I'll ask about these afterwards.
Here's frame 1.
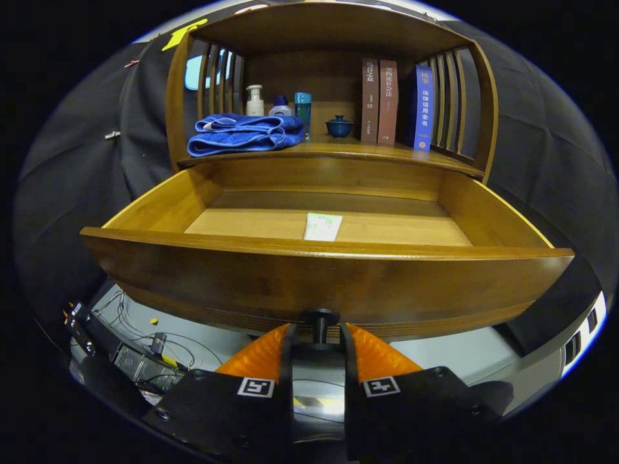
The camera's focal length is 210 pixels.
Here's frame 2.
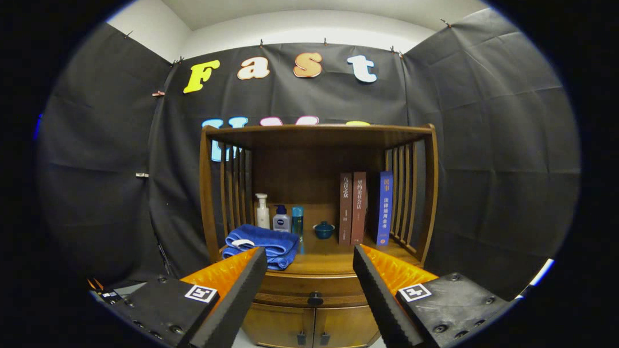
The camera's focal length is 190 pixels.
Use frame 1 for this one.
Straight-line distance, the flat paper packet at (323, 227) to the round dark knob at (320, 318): 19.0 centimetres.
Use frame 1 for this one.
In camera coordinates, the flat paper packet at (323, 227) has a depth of 30.8 centimetres.
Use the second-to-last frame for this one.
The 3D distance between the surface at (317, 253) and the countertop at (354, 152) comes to 22.8 centimetres.
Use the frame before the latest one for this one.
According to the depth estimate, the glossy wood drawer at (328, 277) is 11.9 centimetres from the camera.
